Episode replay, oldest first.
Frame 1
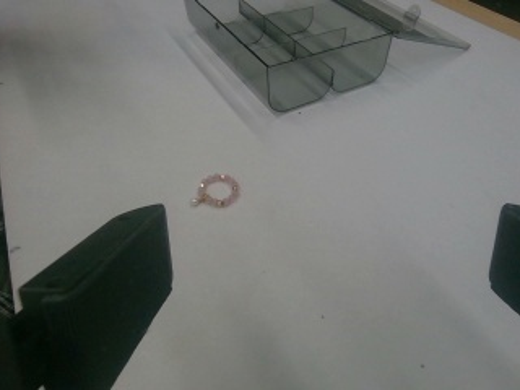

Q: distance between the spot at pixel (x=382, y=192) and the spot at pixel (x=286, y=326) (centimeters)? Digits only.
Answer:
11.2
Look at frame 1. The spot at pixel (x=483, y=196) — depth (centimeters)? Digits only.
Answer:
22.7
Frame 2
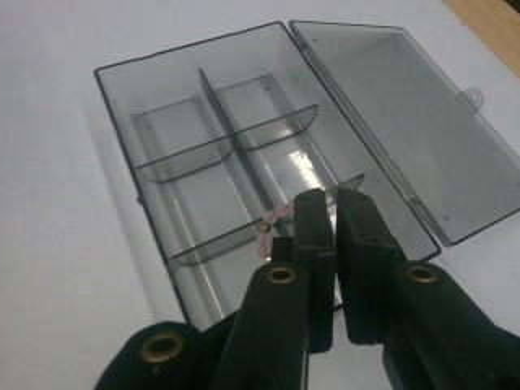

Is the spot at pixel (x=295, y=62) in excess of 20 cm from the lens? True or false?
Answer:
true
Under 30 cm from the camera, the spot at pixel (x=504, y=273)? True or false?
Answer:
true
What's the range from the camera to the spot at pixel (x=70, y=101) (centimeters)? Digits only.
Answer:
26.3
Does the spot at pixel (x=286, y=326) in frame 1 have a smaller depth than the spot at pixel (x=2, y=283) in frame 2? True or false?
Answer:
true
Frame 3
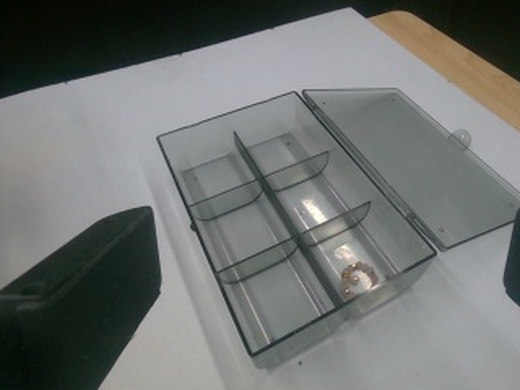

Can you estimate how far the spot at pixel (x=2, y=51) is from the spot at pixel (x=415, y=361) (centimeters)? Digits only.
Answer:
53.9
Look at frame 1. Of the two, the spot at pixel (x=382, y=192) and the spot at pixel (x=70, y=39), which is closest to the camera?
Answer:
spot at pixel (x=382, y=192)
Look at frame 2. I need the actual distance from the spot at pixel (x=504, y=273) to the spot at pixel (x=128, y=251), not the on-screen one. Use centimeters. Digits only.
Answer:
23.1
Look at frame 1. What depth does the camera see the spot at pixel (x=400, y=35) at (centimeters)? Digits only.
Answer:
38.4
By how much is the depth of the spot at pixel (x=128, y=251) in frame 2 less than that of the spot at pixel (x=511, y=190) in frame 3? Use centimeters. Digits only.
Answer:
6.4
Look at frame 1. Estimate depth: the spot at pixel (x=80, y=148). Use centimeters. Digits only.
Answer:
27.1
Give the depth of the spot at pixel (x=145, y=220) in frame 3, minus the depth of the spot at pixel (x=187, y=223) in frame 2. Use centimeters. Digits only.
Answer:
-13.8
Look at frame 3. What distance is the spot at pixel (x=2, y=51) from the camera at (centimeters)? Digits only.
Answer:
44.6
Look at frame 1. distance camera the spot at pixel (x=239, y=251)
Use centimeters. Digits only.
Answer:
20.6
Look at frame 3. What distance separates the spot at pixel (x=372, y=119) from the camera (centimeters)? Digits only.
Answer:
34.1
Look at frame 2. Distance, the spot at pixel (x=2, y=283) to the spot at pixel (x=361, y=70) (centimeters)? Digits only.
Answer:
27.9
